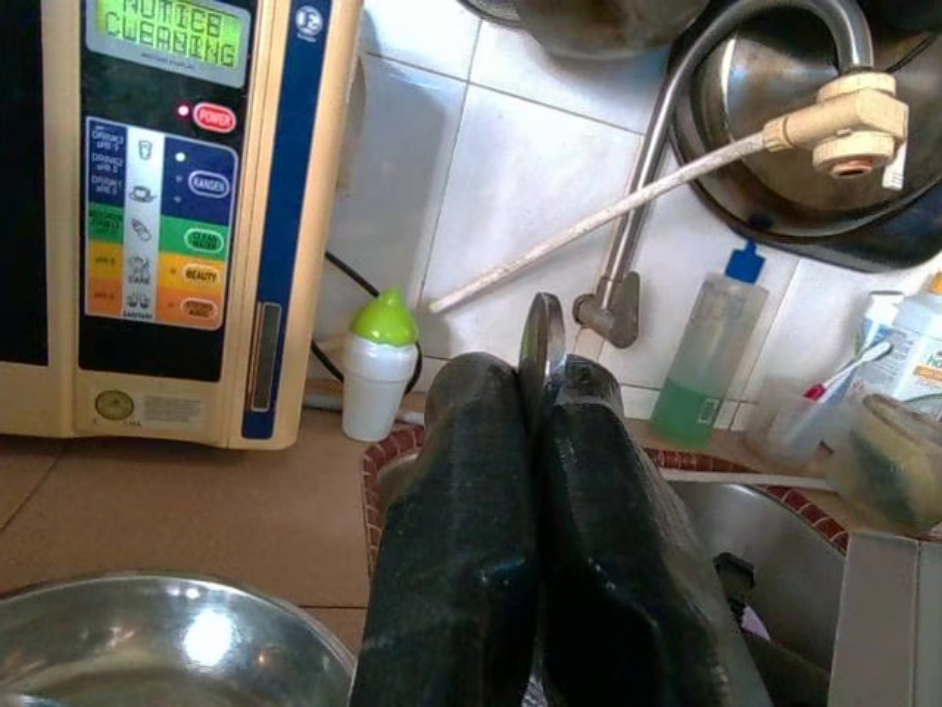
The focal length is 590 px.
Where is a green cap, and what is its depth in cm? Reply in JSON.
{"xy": [384, 323], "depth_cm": 42.0}
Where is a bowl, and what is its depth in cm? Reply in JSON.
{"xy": [109, 639], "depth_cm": 22.6}
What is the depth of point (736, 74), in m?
0.469
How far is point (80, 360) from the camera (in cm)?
31.4
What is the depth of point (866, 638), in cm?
8.4
